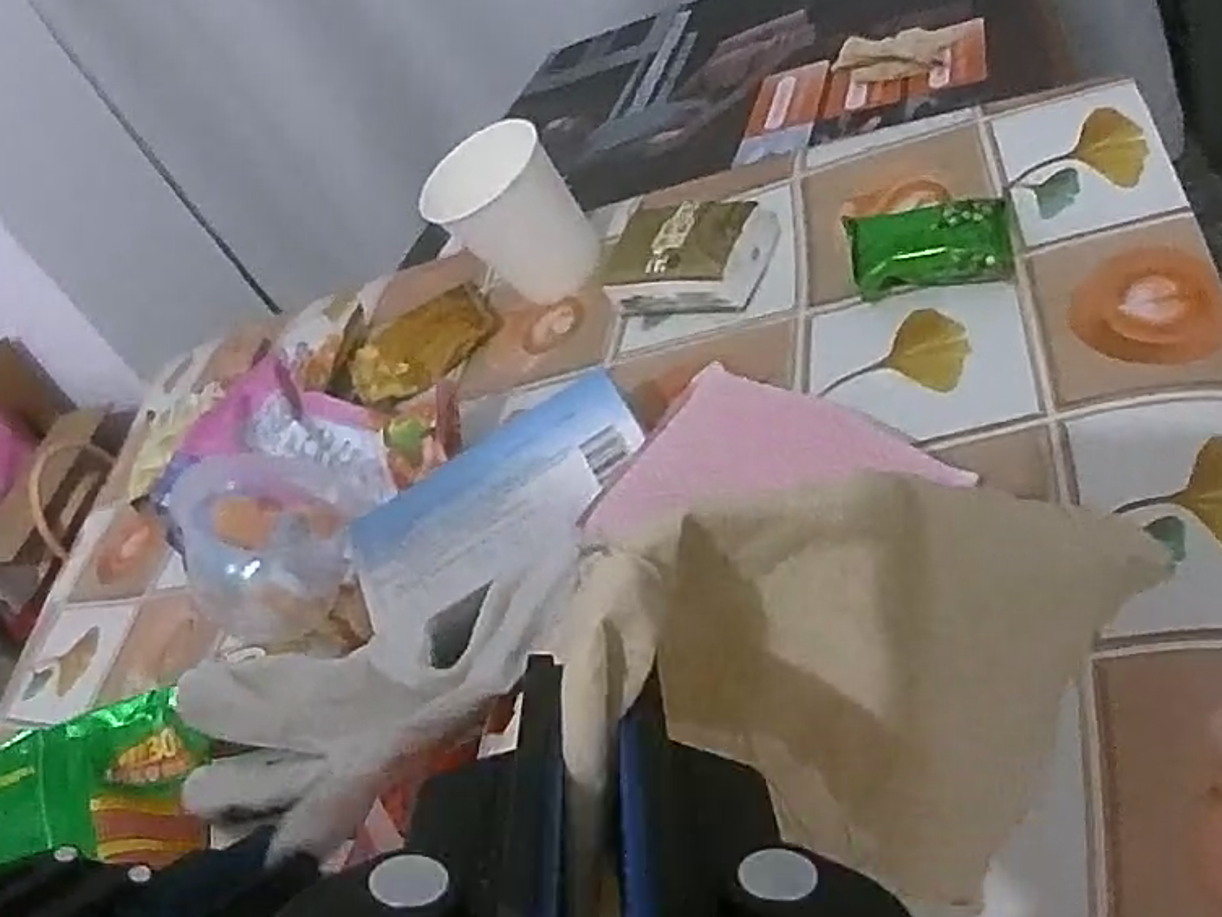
Question: If the picture were mirrored top-to-bottom, would the paper cup at x=495, y=187 then sit nearer the bottom edge than the glove at x=325, y=729?
Answer: yes

Question: With a dark bar growing down from the image's top, would the paper cup at x=495, y=187 stay uncovered longer than the glove at x=325, y=729?
Answer: no

Question: In a list sorted by decreasing x-coordinate, would an object exactly at the image centre come after or before the glove at x=325, y=729?
Answer: before

